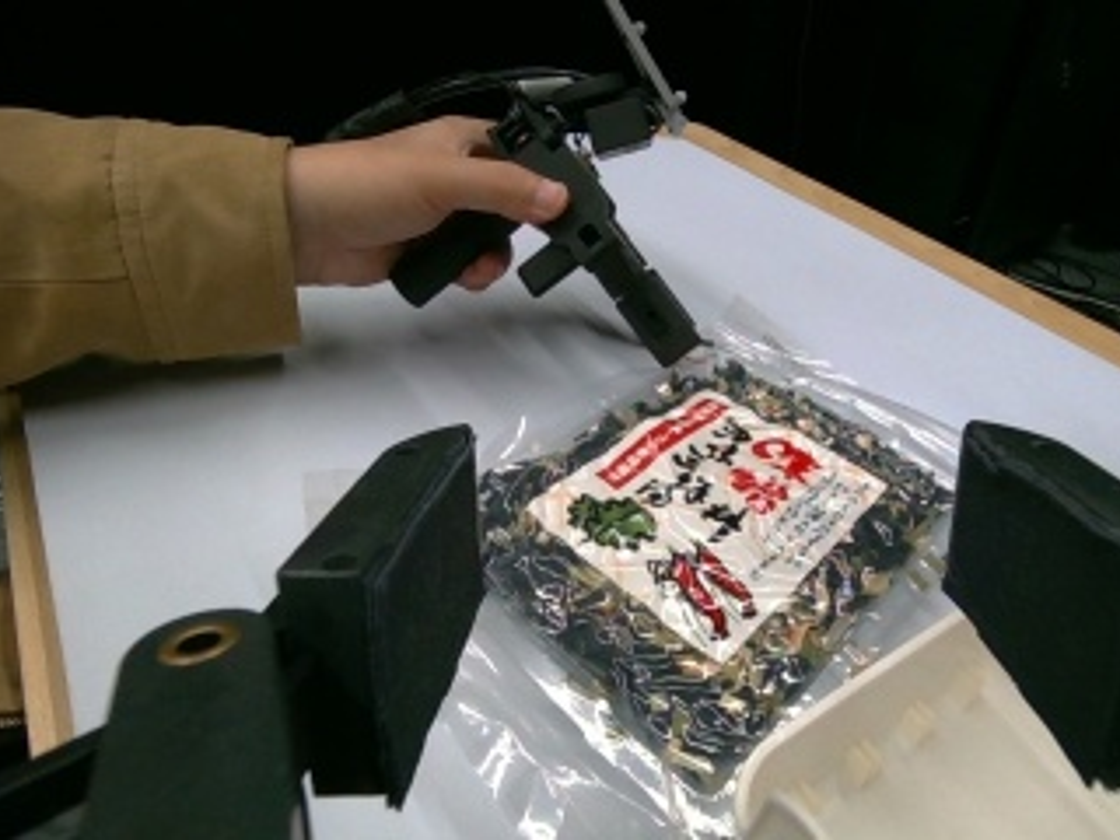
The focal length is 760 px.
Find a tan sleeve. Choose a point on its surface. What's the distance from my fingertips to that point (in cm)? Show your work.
Where the fingertips would meet: pixel (710, 465), depth ≈ 11.2 cm
Tan sleeve: pixel (103, 232), depth ≈ 31.0 cm
Forward = object depth - fingertip depth = 31.0 - 11.2 = 19.8 cm
Right of the fingertips ≈ -23.4 cm
Down from the fingertips ≈ -8.4 cm
Distance = √(forward² + right² + down²) = √(19.8² + (-23.4)² + (-8.4)²) = 31.8 cm
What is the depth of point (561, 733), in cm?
24.0
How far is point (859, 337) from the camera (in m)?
0.443
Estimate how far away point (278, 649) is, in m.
0.064
